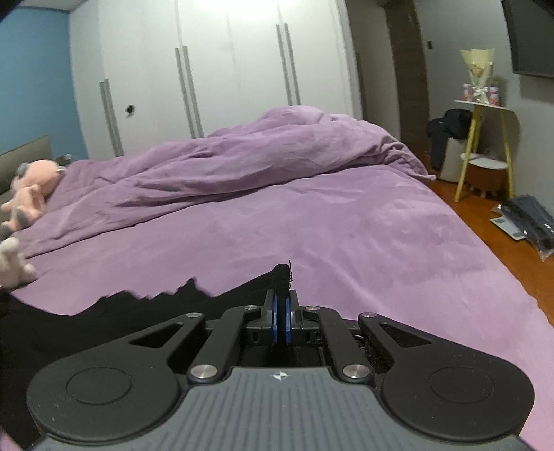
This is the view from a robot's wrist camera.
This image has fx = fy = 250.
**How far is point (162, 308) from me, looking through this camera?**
30.3 cm

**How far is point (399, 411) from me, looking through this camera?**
4.0 cm

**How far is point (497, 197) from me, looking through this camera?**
140.6 cm

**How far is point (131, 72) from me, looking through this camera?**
156.6 cm

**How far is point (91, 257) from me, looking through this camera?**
52.9 cm

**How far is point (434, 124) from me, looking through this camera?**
176.8 cm

